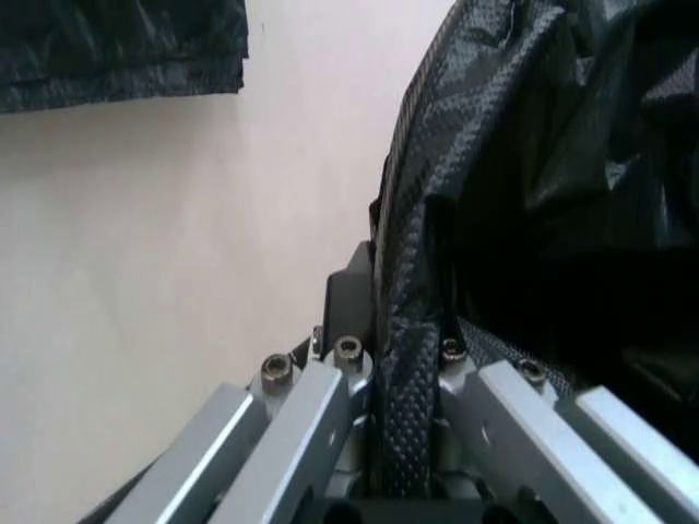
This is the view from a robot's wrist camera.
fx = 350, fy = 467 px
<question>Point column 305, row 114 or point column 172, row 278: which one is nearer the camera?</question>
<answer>Point column 172, row 278</answer>
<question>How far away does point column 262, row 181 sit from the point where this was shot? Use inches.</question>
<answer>Approx. 20 inches</answer>
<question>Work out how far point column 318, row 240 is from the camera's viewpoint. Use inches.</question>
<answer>Approx. 24 inches</answer>
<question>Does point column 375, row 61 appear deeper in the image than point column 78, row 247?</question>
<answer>Yes</answer>
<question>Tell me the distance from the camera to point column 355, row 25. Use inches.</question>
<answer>Approx. 22 inches</answer>
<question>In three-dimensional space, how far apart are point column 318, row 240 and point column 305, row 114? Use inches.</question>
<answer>Approx. 7 inches</answer>
